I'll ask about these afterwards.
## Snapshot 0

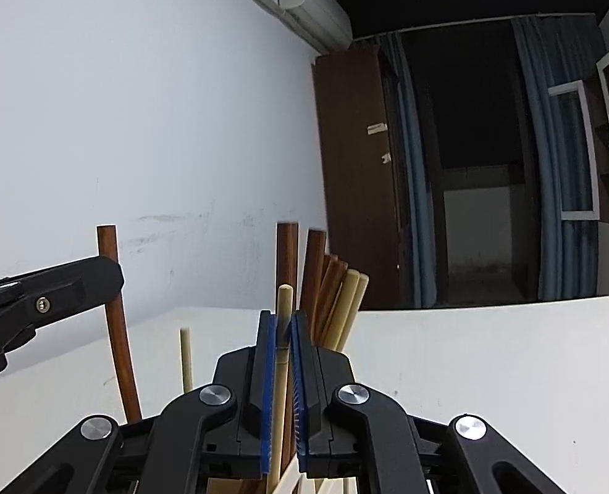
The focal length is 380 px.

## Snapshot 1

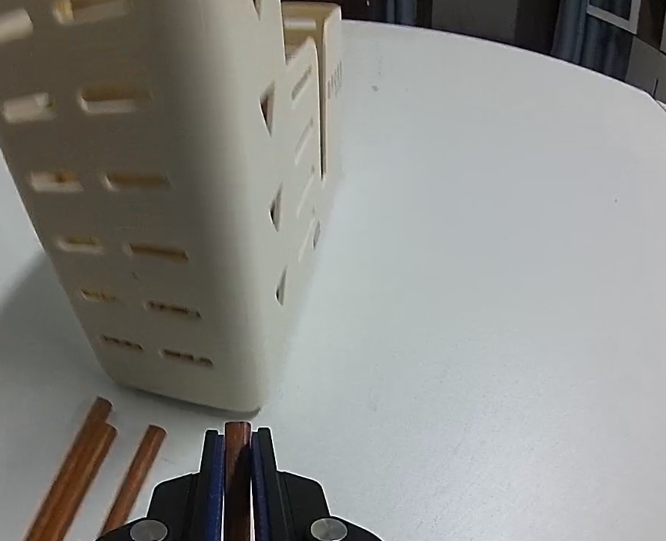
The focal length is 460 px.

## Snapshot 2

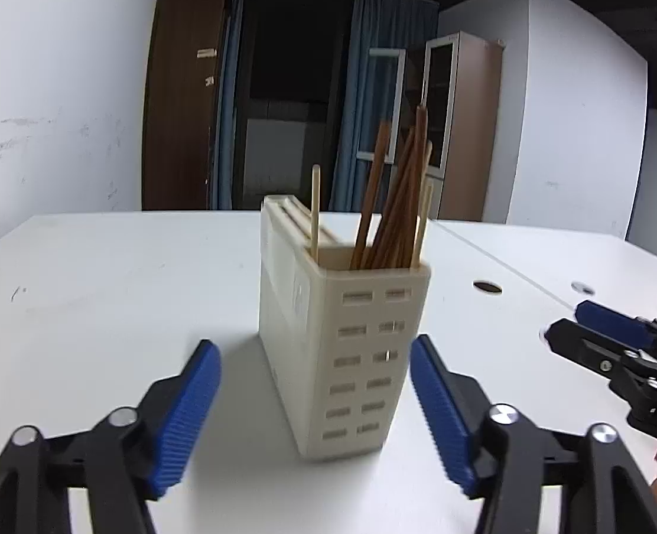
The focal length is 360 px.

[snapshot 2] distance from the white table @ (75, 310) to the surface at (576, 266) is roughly 1.12 metres
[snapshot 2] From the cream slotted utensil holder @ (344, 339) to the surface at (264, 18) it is 3.51 metres.
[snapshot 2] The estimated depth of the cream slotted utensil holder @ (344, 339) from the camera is 0.22 metres.
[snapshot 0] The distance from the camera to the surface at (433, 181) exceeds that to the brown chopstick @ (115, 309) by 3.01 metres.
